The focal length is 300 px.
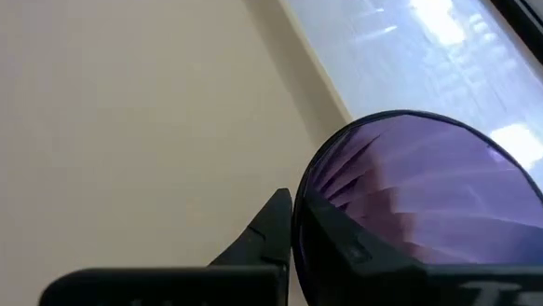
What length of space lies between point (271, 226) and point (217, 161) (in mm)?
197

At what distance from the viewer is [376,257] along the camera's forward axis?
62 millimetres

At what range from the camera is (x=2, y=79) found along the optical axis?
0.950 feet

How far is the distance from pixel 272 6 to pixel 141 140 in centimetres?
20.1

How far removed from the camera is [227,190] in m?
0.26

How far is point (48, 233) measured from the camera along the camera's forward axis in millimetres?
237

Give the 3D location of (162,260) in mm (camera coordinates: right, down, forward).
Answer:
(-84, 83, 233)

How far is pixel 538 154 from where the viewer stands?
0.30m

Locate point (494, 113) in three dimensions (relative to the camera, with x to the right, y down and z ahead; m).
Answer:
(0.235, -0.042, 0.315)

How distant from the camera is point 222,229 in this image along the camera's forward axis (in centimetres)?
24.6

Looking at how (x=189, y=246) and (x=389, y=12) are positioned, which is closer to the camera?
(x=189, y=246)

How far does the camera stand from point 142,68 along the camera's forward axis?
0.30 meters

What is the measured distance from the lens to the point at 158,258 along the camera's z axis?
0.767ft

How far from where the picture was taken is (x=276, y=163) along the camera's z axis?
270 millimetres

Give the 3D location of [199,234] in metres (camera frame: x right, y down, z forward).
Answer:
(-0.057, 0.065, 0.240)

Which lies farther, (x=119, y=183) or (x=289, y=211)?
(x=119, y=183)

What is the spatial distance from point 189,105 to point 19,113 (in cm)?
15.2

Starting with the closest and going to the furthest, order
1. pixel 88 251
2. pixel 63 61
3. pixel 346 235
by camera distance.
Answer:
pixel 346 235
pixel 88 251
pixel 63 61

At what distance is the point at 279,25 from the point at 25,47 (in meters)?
0.26

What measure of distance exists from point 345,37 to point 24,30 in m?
0.34

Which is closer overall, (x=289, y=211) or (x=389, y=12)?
(x=289, y=211)

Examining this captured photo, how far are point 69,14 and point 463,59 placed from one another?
1.422 ft

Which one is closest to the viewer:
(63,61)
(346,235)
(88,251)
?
(346,235)
